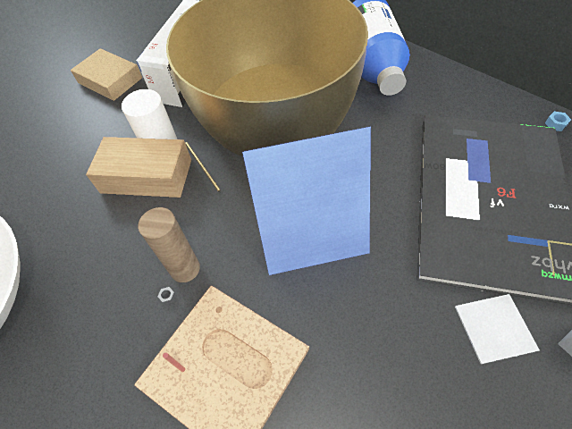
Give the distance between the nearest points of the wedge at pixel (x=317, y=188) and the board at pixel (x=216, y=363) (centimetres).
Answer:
3.8
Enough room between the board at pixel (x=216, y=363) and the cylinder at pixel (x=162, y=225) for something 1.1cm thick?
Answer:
yep
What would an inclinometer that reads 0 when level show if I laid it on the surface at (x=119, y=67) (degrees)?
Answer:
0
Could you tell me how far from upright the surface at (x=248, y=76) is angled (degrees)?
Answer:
90
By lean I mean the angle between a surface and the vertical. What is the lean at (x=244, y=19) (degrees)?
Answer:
7
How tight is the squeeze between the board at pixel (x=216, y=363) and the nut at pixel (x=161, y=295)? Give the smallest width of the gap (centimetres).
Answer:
2.3
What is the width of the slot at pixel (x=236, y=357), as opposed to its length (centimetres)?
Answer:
2.7
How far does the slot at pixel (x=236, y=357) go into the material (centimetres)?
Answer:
0.6
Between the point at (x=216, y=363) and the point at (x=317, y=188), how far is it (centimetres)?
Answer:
16.5
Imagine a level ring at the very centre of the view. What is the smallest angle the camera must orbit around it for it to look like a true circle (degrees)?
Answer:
33
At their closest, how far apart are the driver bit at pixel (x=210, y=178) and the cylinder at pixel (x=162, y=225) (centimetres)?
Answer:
7.8
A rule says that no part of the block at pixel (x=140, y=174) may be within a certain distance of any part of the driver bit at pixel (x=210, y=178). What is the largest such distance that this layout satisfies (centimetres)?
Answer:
0.4
